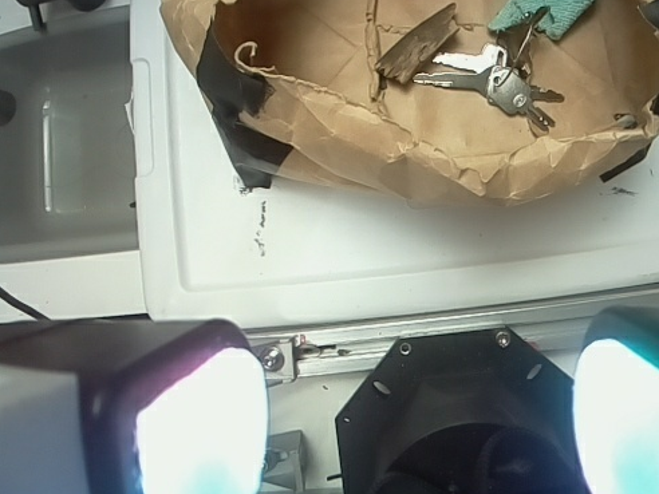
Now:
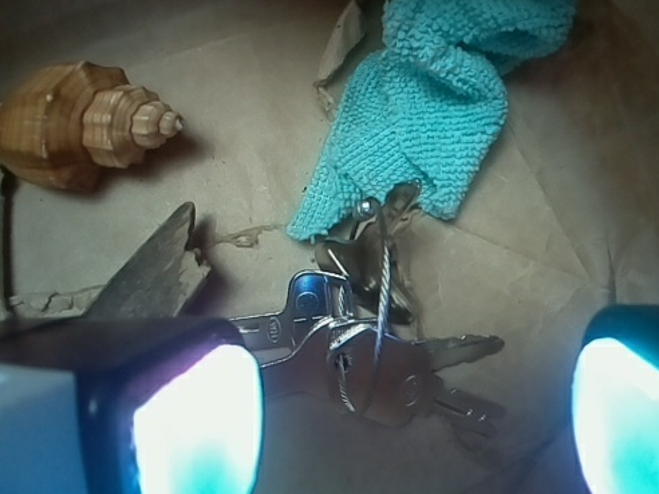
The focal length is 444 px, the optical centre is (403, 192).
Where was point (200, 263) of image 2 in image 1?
[456, 25]
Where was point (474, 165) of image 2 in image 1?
[574, 16]
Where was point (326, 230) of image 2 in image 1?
[504, 28]
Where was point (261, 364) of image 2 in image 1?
[462, 74]
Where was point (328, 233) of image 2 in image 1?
[505, 29]
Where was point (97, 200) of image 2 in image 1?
out of view
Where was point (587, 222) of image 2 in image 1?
[621, 61]
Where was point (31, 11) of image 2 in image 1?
out of view
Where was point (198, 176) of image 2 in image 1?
out of view
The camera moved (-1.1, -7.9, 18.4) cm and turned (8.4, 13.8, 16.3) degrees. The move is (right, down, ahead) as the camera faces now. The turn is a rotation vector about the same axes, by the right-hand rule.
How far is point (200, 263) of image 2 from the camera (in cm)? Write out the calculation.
Match in image 1: (456, 25)
Lens distortion: small
Corrected for the turn = (456, 25) rotated by (-8.4, -13.8, -16.3) degrees = (311, 101)
Shift in y = 101 - 263 = -162 px
Pixels from centre = 101 - 192 = -91 px
Depth = (focal length * move down - pixels from centre * move ahead) / shift = (444 * (-7.9) - (-91) * 18.4) / (-162) = (-3507.6 - (-1674.4)) / (-162) = -1833.2 / (-162) = 11.3 cm
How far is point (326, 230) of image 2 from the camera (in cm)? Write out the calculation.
Match in image 1: (504, 28)
Lens distortion: small
Corrected for the turn = (504, 28) rotated by (-8.4, -13.8, -16.3) degrees = (357, 94)
Shift in y = 94 - 230 = -136 px
Pixels from centre = 94 - 192 = -98 px
Depth = (focal length * move down - pixels from centre * move ahead) / shift = (444 * (-7.9) - (-98) * 18.4) / (-136) = (-3507.6 - (-1803.2)) / (-136) = -1704.4 / (-136) = 12.5 cm
